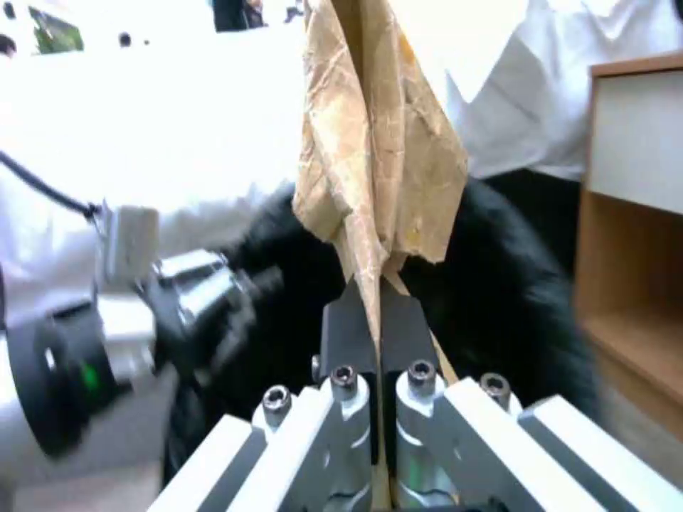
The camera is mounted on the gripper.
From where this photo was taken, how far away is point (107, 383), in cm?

~22 cm.

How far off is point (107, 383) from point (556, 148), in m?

~0.70 m.

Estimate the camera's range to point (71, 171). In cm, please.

~50 cm.

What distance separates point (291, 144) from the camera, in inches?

~22 in.

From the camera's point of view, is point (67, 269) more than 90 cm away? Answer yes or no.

No.

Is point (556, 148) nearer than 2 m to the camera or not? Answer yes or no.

Yes.

